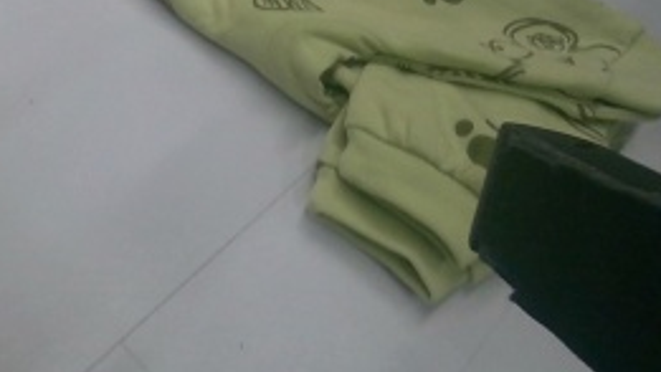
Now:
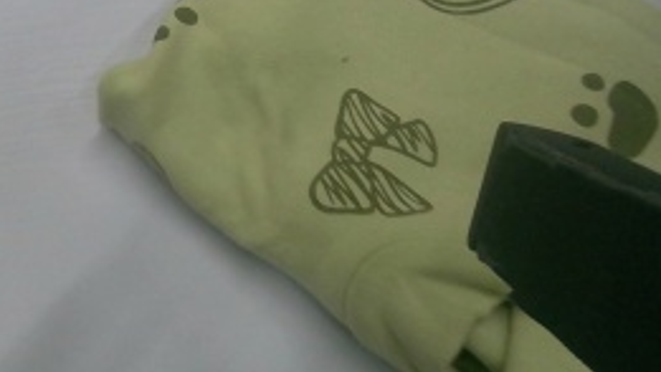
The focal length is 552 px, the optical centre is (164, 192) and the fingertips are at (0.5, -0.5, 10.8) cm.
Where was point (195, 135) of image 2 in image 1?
out of view
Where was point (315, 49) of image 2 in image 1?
out of view
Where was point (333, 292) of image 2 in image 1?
[262, 57]
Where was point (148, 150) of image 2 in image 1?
out of view
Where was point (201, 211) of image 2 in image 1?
[188, 19]
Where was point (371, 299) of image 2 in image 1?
[282, 53]
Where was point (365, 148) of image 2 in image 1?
out of view
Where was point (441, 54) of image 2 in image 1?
out of view
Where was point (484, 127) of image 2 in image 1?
out of view
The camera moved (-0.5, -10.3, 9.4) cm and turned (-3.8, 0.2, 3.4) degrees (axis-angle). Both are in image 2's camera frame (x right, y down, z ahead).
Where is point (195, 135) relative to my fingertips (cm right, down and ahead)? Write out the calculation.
Match in image 1: out of view, so can't triangulate
Estimated depth ≈ 15.6 cm
Right of the camera = (x - centre x) × depth / focal length = (195 - 164) × 15.6 / 552 = 0.9 cm
Down from the camera = (y - centre y) × depth / focal length = (135 - 192) × 15.6 / 552 = -1.6 cm
Offset = (right, down, depth) - fingertips = (0.9, -1.6, 15.6) - (0.5, -0.5, 10.8) = (0.4, -1.1, 4.8) cm
Is that point where the fingertips would close? no
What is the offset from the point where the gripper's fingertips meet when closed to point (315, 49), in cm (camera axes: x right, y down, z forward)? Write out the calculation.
Match in image 1: out of view, so can't triangulate
Estimated depth ≈ 16.2 cm
Right of the camera = (x - centre x) × depth / focal length = (315 - 164) × 16.2 / 552 = 4.4 cm
Down from the camera = (y - centre y) × depth / focal length = (49 - 192) × 16.2 / 552 = -4.2 cm
Offset = (right, down, depth) - fingertips = (4.4, -4.2, 16.2) - (0.5, -0.5, 10.8) = (3.9, -3.7, 5.4) cm
Is that point where the fingertips would close? no
